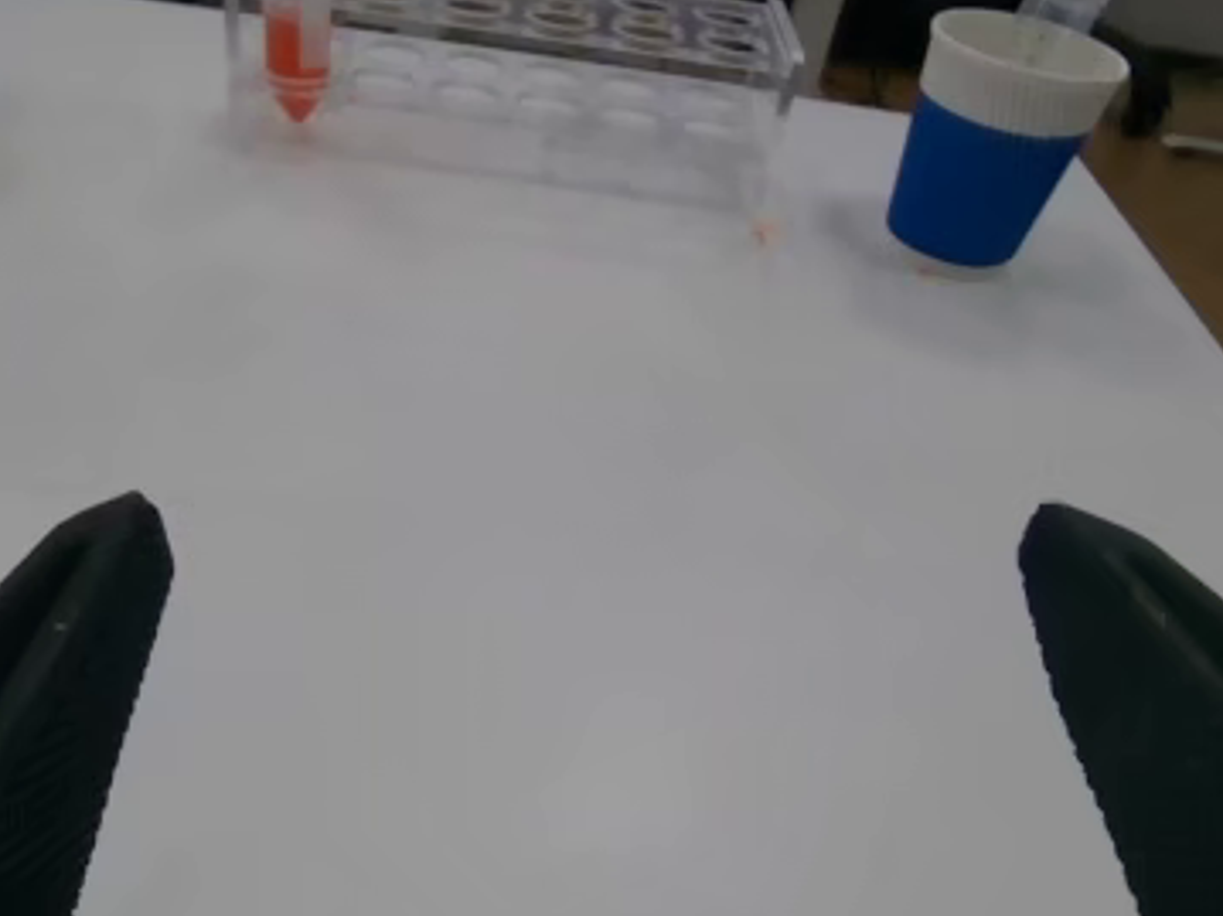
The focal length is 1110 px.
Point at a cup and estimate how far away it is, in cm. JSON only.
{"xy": [996, 131], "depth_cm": 43.6}
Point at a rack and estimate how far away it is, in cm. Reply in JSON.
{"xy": [556, 22], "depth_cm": 48.0}
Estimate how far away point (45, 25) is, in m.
0.573
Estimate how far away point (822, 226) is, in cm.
51.0
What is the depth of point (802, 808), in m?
0.276
